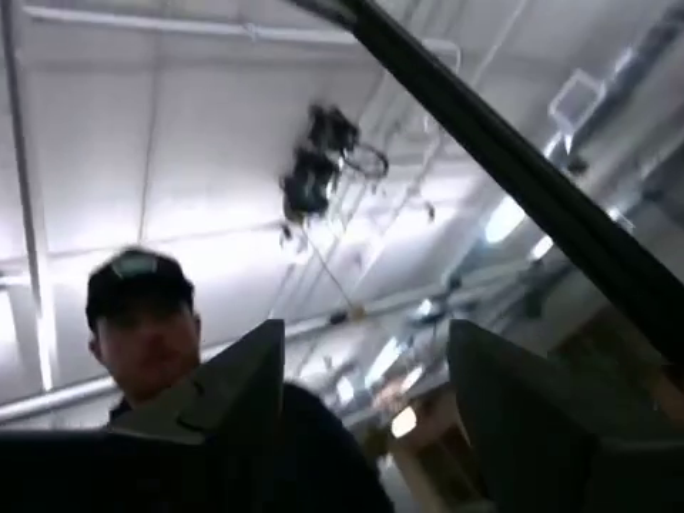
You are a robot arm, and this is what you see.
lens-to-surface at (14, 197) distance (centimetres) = 146
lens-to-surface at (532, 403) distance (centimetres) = 7
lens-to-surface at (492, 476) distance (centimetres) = 9
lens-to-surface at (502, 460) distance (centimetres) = 8
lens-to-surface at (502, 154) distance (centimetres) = 39
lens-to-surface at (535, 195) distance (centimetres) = 37
